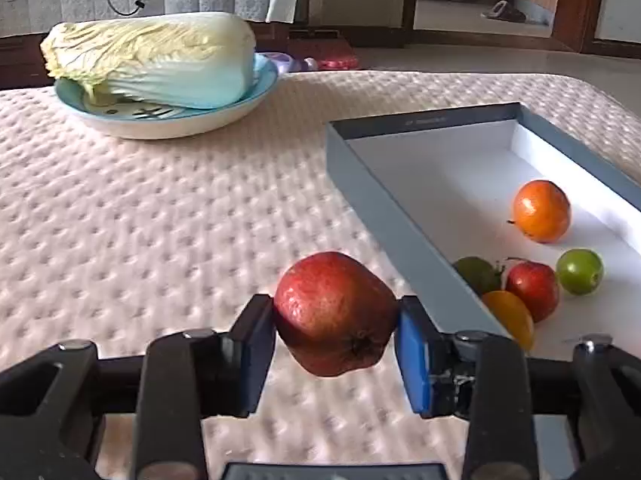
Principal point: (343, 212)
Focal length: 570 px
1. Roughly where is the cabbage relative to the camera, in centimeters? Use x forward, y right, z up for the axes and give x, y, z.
(44.8, -13.2, 9.7)
